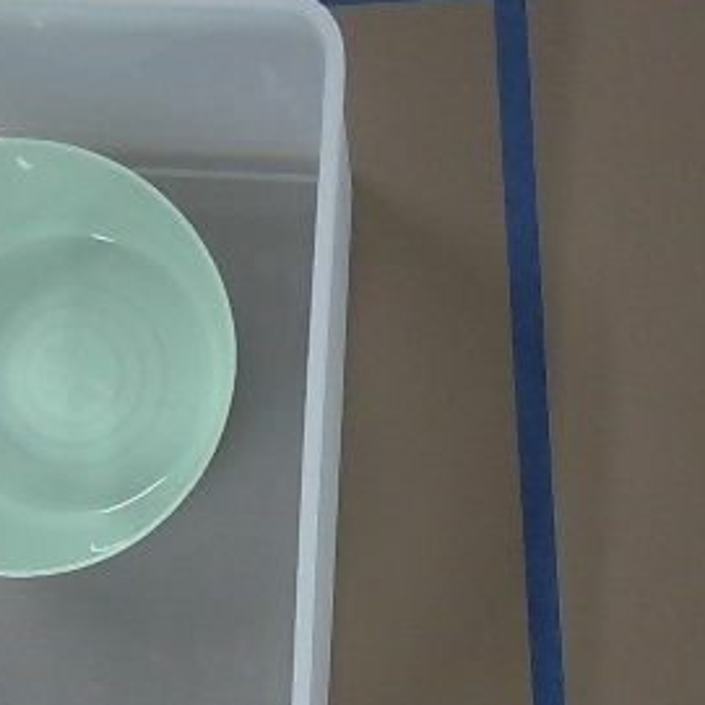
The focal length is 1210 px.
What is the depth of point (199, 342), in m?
0.371
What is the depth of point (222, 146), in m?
0.368
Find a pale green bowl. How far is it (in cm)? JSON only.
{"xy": [22, 360], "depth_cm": 37.2}
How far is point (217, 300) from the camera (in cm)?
34.1
